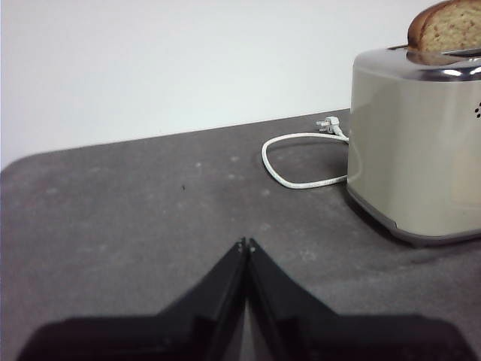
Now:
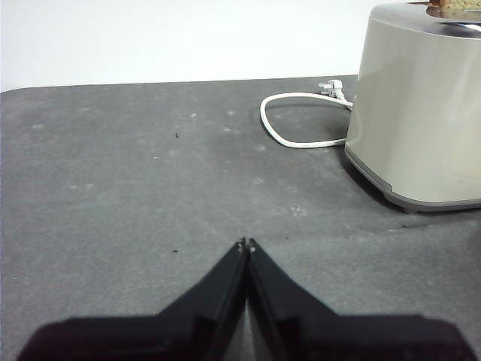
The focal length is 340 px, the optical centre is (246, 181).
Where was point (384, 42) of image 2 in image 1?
[369, 88]
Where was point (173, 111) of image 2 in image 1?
[178, 163]
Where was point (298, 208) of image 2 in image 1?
[307, 252]
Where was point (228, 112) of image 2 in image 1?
[231, 158]
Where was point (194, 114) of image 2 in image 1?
[199, 164]
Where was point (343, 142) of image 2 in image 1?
[344, 179]
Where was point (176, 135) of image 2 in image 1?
[183, 187]
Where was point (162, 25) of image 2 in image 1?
[163, 83]
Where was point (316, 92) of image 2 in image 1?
[315, 131]
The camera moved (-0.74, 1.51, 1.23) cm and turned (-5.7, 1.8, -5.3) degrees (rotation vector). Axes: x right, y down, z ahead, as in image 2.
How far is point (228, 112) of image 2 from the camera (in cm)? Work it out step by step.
Same point in image 1: (231, 158)
Lens distortion: small
Corrected for the turn = (231, 158) rotated by (5.7, -1.8, 5.3) degrees = (224, 122)
Disparity in y = 122 - 112 = 10 px
Pixels from centre = 122 - 181 = -59 px
Depth = (focal length · move down - pixels from centre · move ahead) / disparity = (340 · 1.51 - (-59) · 1.23) / 10 = (513.4 - (-72.57)) / 10 = 585.97 / 10 = 58.6 cm
